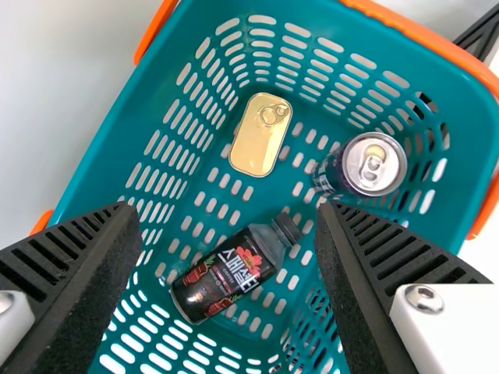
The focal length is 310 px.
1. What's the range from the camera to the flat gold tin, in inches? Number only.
14
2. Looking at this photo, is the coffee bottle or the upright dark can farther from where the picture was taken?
coffee bottle
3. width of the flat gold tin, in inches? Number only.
2
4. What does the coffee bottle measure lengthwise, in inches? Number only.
6
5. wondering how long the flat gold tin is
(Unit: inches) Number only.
4
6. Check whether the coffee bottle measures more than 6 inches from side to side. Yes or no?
No.
